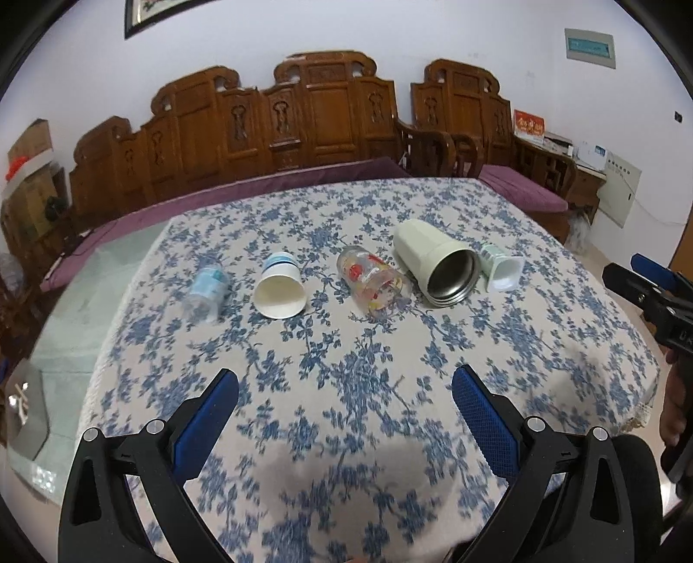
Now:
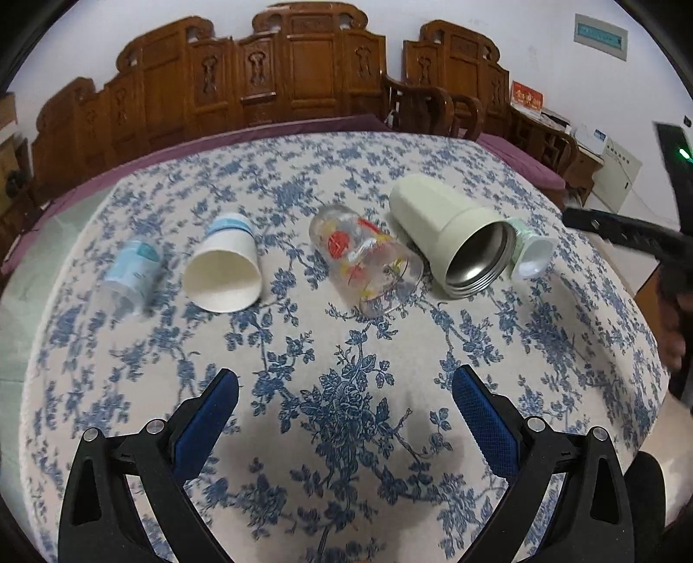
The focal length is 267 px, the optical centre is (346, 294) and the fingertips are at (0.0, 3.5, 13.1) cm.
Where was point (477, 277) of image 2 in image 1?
[456, 292]
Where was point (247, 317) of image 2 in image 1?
[295, 321]
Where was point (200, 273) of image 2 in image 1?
[264, 292]
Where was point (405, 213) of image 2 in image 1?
[402, 249]
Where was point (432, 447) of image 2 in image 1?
[418, 400]
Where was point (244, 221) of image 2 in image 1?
[291, 258]
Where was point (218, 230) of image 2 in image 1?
[275, 263]
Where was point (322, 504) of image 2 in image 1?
[342, 434]
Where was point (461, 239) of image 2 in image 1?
[433, 265]
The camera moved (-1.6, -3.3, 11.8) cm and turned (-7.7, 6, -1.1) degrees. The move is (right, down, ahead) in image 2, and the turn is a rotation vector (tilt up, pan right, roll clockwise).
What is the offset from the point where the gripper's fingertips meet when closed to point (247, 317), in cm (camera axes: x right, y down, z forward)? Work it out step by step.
Match in image 1: (295, 321)
Lens distortion: small
Corrected for the turn = (295, 321) rotated by (7.7, -6, 1.1) degrees = (265, 284)
Shift in y = 284 - 317 = -33 px
Pixels from centre = 284 - 294 = -10 px
Depth = (focal length * move down - pixels from centre * move ahead) / shift = (267 * (-3.3) - (-10) * 11.8) / (-33) = (-881.1 - (-118)) / (-33) = -763.1 / (-33) = 23.1 cm
Right of the camera ≈ -9.0 cm
Down from the camera ≈ 2.1 cm
Offset = (right, down, depth) - fingertips = (-9.0, 2.1, 23.1) - (0.0, 3.5, 13.1) = (-9.0, -1.4, 10.0) cm
Between the fingers? no
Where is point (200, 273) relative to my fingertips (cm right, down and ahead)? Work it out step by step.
Match in image 1: (264, 292)
Lens distortion: too large to triangulate
Estimated depth ≈ 19.8 cm
Right of the camera ≈ -12.1 cm
Down from the camera ≈ -1.7 cm
Offset = (right, down, depth) - fingertips = (-12.1, -1.7, 19.8) - (0.0, 3.5, 13.1) = (-12.1, -5.2, 6.7) cm
Between the fingers? no
